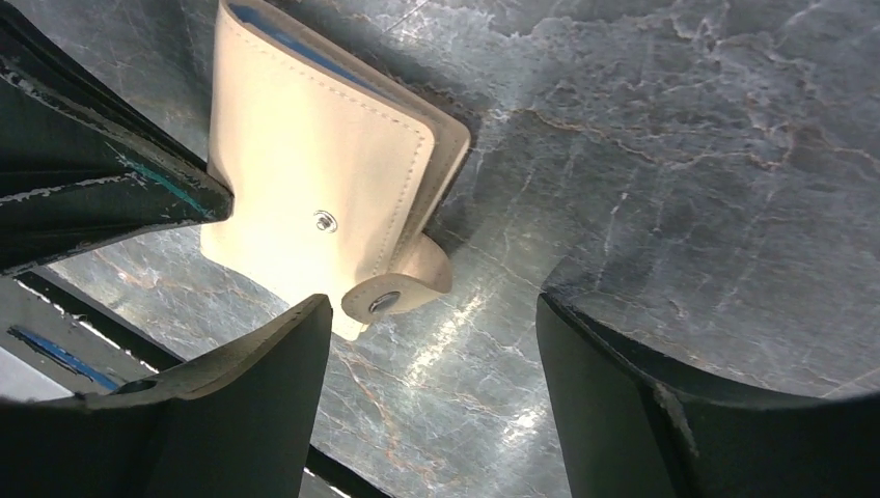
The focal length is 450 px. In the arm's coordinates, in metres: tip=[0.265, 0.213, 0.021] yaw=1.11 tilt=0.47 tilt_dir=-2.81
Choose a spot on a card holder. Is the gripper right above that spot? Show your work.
Card holder: at (337, 153)
Where the gripper would land: (441, 289)
Offset right in the picture ≈ -0.029 m
Offset up in the picture ≈ 0.049 m
Picture right, in the arm's axes = (cos(yaw), sin(yaw)) = (cos(1.11), sin(1.11)) = (0.445, 0.896)
Picture up, in the arm's axes = (-sin(yaw), cos(yaw)) = (-0.896, 0.445)
Move = offset right * picture right + offset up * picture up = -0.029 * (0.445, 0.896) + 0.049 * (-0.896, 0.445) = (-0.057, -0.004) m
Target = tip + move = (0.265, 0.213) + (-0.057, -0.004) = (0.208, 0.209) m
Length of the move = sqrt((-0.057)^2 + (-0.004)^2) = 0.057 m
Lined up (within 0.02 m)? 0.057 >= 0.02, so no
